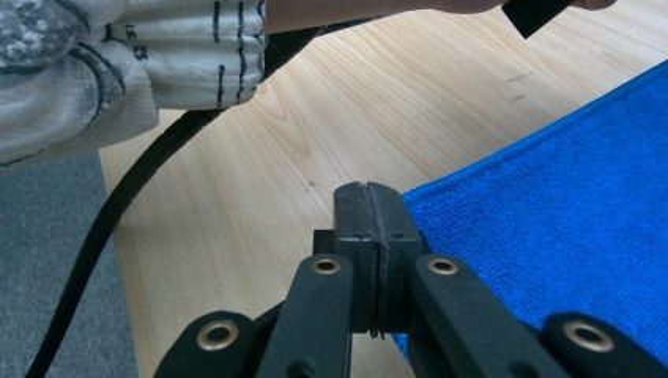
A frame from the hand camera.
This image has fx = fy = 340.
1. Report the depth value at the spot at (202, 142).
9.7in
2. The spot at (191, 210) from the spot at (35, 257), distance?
38.9in
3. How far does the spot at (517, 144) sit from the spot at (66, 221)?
45.3in
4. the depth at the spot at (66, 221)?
37.9in
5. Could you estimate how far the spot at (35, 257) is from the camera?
35.1in
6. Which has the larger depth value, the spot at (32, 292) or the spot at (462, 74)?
the spot at (32, 292)
